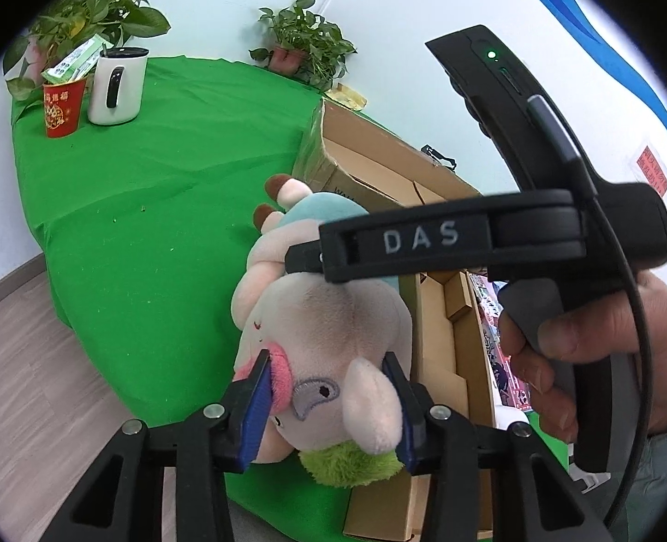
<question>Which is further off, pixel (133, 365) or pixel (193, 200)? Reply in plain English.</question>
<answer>Pixel (193, 200) sits farther back.</answer>
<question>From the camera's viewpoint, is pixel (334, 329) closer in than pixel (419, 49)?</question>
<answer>yes</answer>
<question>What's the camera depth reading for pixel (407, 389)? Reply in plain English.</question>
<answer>It's 8.9 cm away.</answer>
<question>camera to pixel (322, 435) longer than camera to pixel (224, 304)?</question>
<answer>no</answer>
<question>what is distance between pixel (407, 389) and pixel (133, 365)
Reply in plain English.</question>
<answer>They're about 14.9 cm apart.</answer>
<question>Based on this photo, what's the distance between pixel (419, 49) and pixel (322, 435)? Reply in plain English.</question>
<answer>I get 122.0 cm.</answer>
